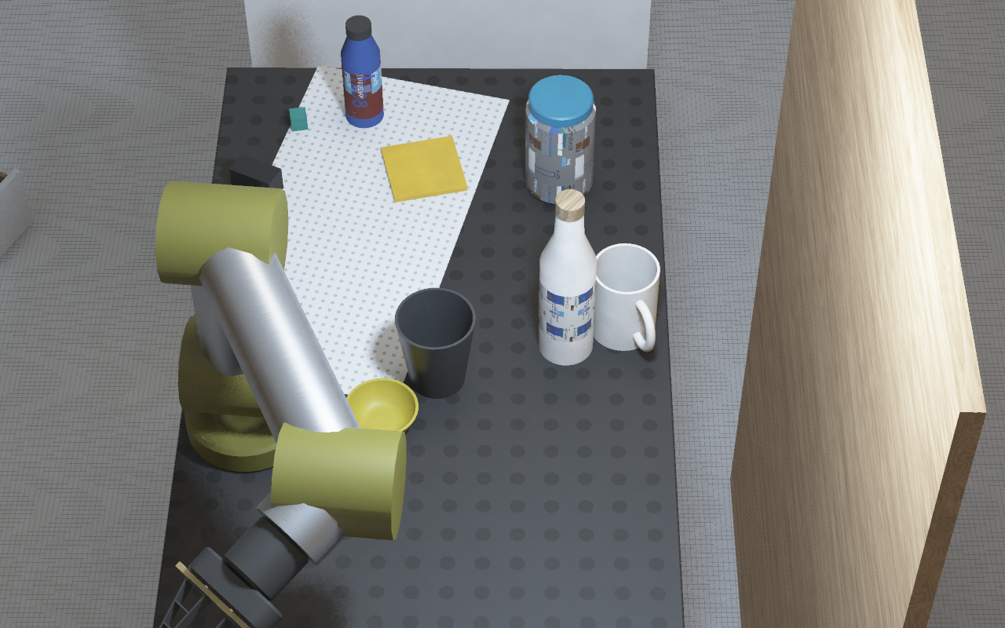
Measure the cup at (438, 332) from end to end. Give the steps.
Actual size ≈ 11.7 cm
Opposite edges: (427, 288), (453, 393)
Size in the image = √((453 − 427)² + (393 − 288)²) = 108 px
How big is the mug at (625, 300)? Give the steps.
Actual size ≈ 11.8 cm
Opposite edges: (623, 350), (629, 243)
Size in the image = √((629 − 623)² + (350 − 243)²) = 107 px
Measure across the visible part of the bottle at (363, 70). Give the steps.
Actual size ≈ 4.5 cm
Opposite edges: (342, 72), (381, 70)
Size in the image = √((381 − 342)² + (72 − 70)²) = 39 px
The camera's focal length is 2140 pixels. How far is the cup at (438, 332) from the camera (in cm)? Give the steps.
Distance from the camera = focal length × actual size / size in the image = 2140 × 11.7 / 108 = 231.8 cm
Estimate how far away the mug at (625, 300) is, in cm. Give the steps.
Distance from the camera = focal length × actual size / size in the image = 2140 × 11.8 / 107 = 236.0 cm
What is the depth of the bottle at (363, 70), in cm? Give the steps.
Distance from the camera = focal length × actual size / size in the image = 2140 × 4.5 / 39 = 246.9 cm
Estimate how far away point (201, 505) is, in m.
2.21
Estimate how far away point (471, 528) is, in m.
2.19
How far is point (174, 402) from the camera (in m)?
3.41
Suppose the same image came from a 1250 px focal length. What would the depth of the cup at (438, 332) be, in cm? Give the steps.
Distance from the camera = focal length × actual size / size in the image = 1250 × 11.7 / 108 = 135.4 cm
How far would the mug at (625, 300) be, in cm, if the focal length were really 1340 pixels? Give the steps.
Distance from the camera = focal length × actual size / size in the image = 1340 × 11.8 / 107 = 147.8 cm
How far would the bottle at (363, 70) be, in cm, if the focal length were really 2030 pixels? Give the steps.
Distance from the camera = focal length × actual size / size in the image = 2030 × 4.5 / 39 = 234.2 cm
